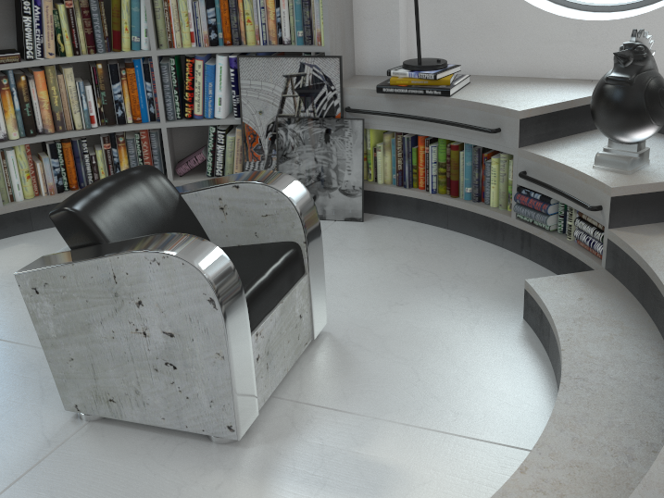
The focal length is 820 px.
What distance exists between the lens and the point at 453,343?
124 inches

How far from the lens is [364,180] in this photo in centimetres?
453

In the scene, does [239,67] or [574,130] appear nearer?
[574,130]

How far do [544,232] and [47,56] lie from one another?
268 cm

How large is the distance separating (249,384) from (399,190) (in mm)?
2007

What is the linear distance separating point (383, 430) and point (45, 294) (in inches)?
45.6

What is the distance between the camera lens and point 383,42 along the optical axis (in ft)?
14.8

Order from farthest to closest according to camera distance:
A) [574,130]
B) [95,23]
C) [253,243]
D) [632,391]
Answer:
[95,23]
[574,130]
[253,243]
[632,391]

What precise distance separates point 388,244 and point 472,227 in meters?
0.44

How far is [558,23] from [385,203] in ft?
4.25

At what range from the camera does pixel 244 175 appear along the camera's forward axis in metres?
3.09

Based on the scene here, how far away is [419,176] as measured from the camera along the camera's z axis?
4.31 meters

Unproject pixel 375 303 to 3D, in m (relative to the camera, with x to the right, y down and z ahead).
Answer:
(0.19, 0.23, 3.50)

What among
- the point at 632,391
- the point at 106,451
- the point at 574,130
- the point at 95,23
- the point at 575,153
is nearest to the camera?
the point at 632,391

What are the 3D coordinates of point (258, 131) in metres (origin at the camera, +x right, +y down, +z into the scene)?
(-0.40, -0.64, 4.50)

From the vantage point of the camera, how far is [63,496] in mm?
2434

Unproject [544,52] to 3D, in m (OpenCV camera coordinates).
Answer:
(1.12, -1.04, 4.28)

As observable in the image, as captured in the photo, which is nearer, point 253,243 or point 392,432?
point 392,432

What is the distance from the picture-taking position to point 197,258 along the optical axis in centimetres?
242

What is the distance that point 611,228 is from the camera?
3.23 meters

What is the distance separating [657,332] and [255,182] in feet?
4.95

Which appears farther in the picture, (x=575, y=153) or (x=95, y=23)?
(x=95, y=23)

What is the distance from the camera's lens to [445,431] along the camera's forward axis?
262cm
